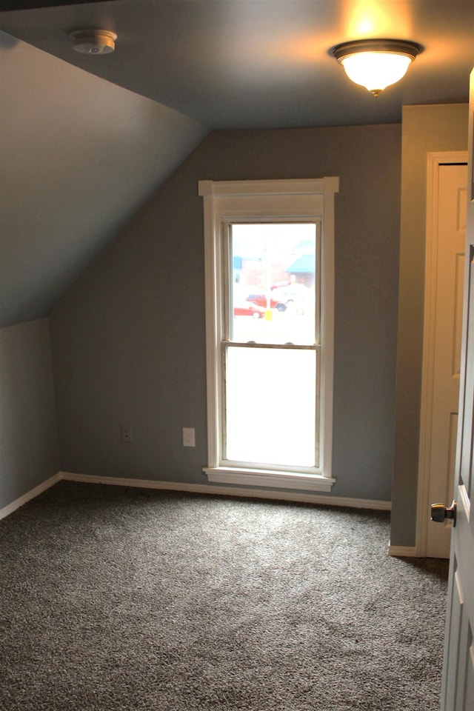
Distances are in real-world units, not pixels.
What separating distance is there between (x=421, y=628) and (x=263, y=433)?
1.62m

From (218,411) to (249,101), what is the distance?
1.88m

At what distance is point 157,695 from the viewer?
2375mm

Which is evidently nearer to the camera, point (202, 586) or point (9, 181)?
point (9, 181)

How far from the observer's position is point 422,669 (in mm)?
2500

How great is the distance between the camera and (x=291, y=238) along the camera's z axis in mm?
3852

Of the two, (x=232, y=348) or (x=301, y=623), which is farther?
(x=232, y=348)

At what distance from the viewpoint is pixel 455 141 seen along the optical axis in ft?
9.93

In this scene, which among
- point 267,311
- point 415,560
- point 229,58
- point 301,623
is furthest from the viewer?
point 267,311

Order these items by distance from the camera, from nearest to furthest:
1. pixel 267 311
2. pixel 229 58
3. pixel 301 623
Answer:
pixel 229 58, pixel 301 623, pixel 267 311

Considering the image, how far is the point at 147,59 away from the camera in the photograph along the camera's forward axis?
86.7 inches

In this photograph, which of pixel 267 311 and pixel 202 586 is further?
pixel 267 311

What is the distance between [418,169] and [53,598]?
254 cm

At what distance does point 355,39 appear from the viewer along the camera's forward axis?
2014mm

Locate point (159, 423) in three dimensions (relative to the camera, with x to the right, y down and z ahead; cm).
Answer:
(-48, 42, 419)

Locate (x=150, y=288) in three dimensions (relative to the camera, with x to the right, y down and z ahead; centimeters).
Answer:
(-52, -40, 405)

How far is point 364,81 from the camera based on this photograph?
221 cm

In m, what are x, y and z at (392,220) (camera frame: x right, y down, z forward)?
(0.84, -0.73, 3.64)

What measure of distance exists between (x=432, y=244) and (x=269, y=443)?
163cm

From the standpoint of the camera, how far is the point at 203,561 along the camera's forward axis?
3316 mm

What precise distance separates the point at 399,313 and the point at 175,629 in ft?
5.66

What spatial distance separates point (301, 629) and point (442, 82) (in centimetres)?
226

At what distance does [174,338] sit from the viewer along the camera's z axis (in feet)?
13.4
